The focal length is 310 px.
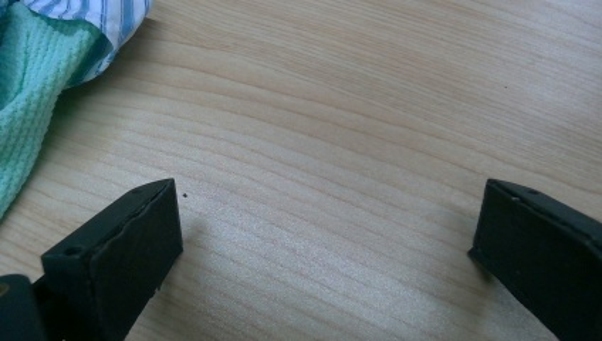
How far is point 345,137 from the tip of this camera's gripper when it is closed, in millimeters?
20

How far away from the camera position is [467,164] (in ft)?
0.35

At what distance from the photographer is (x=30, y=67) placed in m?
0.11

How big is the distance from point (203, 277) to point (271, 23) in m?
0.11

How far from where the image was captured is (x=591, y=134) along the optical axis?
114 mm

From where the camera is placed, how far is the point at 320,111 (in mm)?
118

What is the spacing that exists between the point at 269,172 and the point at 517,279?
74mm

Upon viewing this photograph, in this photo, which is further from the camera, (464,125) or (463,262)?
(464,125)

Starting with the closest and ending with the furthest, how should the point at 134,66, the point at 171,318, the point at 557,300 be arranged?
the point at 557,300 → the point at 171,318 → the point at 134,66

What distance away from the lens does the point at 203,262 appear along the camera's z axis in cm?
9.2

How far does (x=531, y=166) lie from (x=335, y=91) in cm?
7.5

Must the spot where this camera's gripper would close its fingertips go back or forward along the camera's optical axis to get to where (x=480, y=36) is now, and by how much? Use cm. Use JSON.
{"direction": "forward", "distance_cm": 2.4}

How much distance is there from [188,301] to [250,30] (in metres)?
0.11

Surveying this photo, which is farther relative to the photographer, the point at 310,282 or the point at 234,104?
the point at 234,104

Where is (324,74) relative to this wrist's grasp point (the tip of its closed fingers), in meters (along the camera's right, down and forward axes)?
(0.001, -0.046, 0.014)

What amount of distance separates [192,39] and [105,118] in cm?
5.0

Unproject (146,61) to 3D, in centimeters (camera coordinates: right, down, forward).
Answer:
(-6.5, -4.6, 13.0)

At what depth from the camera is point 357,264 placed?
0.09 m

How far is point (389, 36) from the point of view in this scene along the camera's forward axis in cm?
13.7

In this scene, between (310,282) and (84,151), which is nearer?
(310,282)

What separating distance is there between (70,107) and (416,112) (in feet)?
0.44

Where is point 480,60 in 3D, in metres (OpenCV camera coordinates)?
(0.077, -0.047, 0.130)

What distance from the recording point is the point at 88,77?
115 mm

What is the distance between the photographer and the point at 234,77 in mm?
126

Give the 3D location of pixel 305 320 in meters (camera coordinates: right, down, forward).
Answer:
(0.002, 0.041, 0.085)

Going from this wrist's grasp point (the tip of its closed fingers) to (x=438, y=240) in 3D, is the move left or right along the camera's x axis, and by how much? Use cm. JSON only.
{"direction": "right", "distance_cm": 3.4}

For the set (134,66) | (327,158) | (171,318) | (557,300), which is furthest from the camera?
(134,66)
